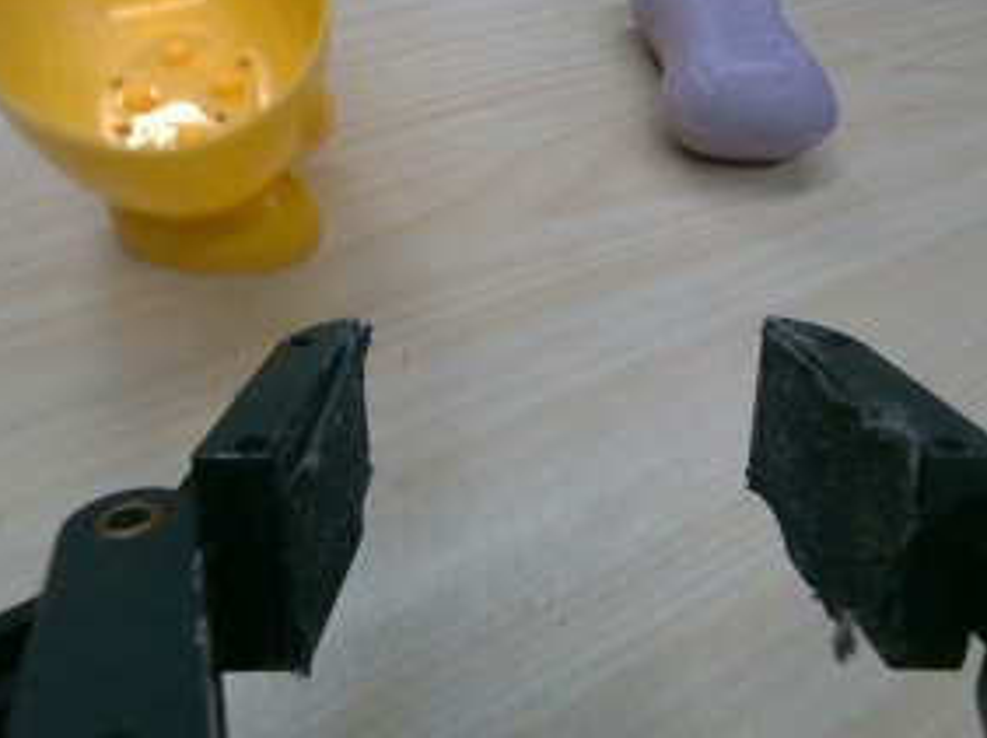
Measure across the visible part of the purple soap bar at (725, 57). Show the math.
Real size ≈ 4.1 cm
Opposite edges: (663, 78), (793, 35)
Size in pixels = √((793 − 663)² + (78 − 35)²) = 137 px
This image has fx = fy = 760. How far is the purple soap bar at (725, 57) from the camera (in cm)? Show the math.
Depth = focal length × real size / size in pixels = 760 × 4.1 / 137 = 22.7 cm
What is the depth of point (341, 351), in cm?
9.1
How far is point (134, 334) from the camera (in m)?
0.166
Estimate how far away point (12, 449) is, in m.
0.146
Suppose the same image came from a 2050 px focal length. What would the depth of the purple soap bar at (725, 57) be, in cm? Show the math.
Depth = focal length × real size / size in pixels = 2050 × 4.1 / 137 = 61.4 cm
